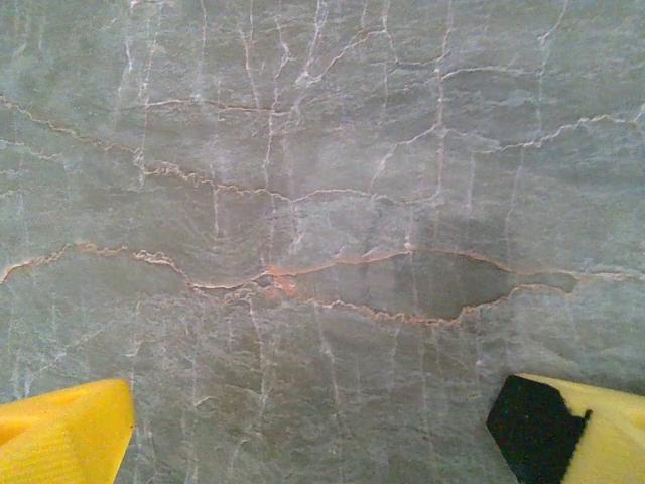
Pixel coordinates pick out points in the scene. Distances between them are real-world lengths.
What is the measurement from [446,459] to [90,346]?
0.110m

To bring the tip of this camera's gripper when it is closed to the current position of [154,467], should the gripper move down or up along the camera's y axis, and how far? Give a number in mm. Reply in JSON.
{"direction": "down", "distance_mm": 32}

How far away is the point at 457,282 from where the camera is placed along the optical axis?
0.308 ft

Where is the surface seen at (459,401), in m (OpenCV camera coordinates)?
(0.033, 0.037, 0.092)

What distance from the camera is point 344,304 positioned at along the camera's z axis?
10.2 centimetres

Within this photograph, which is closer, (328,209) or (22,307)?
(328,209)

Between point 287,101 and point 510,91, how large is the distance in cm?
5.7

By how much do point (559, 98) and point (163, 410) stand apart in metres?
0.133

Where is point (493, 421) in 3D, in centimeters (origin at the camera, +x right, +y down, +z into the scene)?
(4.0, 4.1, 9.0)

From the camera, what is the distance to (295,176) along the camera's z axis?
4.26 inches

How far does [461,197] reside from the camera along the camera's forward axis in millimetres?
95

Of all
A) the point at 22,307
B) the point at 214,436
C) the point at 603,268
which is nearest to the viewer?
the point at 603,268

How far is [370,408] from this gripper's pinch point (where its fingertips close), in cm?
1.4

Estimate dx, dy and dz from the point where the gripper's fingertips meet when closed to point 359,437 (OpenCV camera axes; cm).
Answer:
(0.9, 1.4, 0.5)

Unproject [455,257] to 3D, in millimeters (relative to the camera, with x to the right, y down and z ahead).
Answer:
(33, 4, 95)

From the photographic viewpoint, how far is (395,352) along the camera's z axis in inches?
3.83

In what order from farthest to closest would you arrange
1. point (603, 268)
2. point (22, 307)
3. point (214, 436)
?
point (22, 307), point (214, 436), point (603, 268)

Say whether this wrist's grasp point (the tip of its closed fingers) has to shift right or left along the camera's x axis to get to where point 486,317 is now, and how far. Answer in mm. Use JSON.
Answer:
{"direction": "right", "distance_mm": 38}

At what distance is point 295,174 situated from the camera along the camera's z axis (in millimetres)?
108

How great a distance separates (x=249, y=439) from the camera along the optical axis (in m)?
0.107

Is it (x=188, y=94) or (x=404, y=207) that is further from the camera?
(x=188, y=94)

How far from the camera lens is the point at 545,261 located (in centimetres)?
8.9

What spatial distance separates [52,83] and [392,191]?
4.97 inches

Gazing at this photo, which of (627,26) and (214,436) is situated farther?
(214,436)

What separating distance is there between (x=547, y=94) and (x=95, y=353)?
146 mm

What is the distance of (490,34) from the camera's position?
9.5cm
